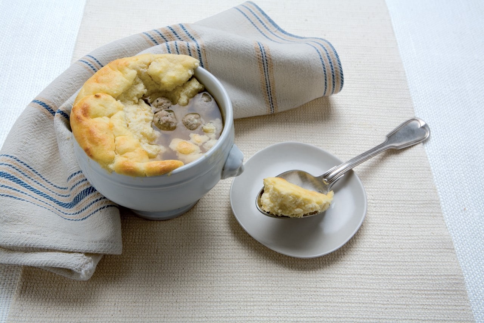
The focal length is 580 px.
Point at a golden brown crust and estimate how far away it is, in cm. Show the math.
Pixel: (126, 112)
Edges: (100, 164), (157, 55)
Apparent size = √((157 - 100)² + (164 - 55)²) = 123 px
Actual size ≈ 10.6 cm
Depth = focal length × actual size / apparent size = 580 × 10.6 / 123 = 50.0 cm
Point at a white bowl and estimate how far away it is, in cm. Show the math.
Pixel: (181, 179)
Edges: (115, 202), (233, 136)
Apparent size = √((233 - 115)² + (202 - 136)²) = 135 px
Actual size ≈ 11.6 cm
Depth = focal length × actual size / apparent size = 580 × 11.6 / 135 = 49.8 cm
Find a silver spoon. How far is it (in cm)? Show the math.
Pixel: (335, 173)
Edges: (257, 208), (427, 125)
Apparent size = √((427 - 257)² + (208 - 125)²) = 189 px
Actual size ≈ 20.1 cm
Depth = focal length × actual size / apparent size = 580 × 20.1 / 189 = 61.7 cm
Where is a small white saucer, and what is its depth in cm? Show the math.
Pixel: (303, 228)
Edges: (234, 178), (359, 226)
Apparent size = √((359 - 234)² + (226 - 178)²) = 134 px
Actual size ≈ 13.3 cm
Depth = focal length × actual size / apparent size = 580 × 13.3 / 134 = 57.6 cm
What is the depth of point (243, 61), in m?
0.629
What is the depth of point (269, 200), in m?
0.550
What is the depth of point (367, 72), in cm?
70.8
